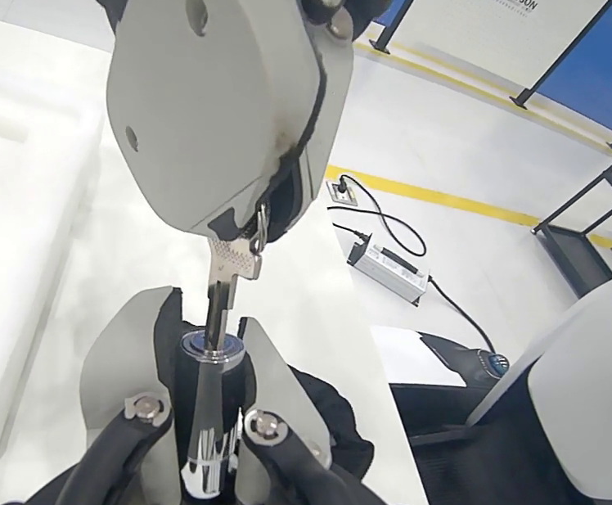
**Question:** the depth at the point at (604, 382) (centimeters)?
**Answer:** It's 37.8 centimeters away.

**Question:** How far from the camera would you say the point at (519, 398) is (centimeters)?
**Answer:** The point at (519, 398) sits about 61.0 centimeters away.

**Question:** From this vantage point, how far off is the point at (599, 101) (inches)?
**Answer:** Somewhere near 155.2 inches.

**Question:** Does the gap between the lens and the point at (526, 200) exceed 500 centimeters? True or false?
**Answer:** false

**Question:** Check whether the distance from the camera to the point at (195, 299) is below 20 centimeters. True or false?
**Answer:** false

